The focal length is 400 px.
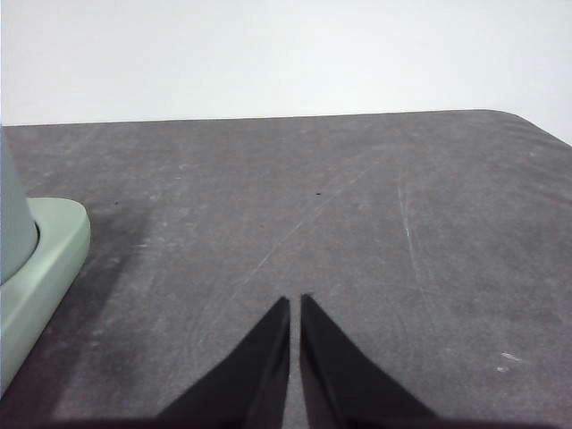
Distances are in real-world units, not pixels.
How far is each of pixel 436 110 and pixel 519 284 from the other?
0.469 meters

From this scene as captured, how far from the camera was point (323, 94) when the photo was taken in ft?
2.283

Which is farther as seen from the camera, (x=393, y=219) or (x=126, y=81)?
(x=126, y=81)

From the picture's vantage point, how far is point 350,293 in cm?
32.0

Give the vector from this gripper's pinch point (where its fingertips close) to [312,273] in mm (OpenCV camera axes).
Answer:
(15, 22, 218)

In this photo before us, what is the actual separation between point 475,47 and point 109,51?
0.594 metres

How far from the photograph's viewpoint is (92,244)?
38.0cm

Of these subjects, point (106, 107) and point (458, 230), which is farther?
point (106, 107)

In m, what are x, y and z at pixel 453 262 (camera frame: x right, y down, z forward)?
(0.141, 0.043, 0.355)

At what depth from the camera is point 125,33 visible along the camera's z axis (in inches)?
24.81

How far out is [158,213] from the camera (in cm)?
43.0

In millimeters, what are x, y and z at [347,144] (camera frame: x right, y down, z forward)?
(80, -103, 600)

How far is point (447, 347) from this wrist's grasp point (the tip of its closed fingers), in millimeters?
194

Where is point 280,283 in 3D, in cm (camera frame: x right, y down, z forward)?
(-1.1, 5.8, 33.1)

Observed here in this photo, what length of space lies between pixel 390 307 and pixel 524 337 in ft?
0.302

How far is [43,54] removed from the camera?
0.636 m

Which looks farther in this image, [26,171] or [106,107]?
[106,107]

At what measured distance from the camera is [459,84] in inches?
27.58

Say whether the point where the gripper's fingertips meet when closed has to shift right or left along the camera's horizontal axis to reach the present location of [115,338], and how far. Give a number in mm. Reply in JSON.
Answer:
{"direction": "left", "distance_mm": 125}

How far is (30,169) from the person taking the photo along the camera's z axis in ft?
1.730

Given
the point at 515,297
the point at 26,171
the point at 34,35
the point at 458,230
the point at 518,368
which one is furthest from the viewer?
the point at 34,35

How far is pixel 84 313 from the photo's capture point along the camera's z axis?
303 mm

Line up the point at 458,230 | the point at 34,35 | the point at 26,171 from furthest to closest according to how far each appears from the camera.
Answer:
the point at 34,35 > the point at 26,171 > the point at 458,230

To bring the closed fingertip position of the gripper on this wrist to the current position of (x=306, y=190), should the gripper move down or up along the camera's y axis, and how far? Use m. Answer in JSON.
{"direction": "up", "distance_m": 0.056}

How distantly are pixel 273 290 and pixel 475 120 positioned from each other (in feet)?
1.782

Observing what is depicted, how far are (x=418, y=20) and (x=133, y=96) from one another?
1.580 ft

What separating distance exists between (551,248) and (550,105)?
478 millimetres
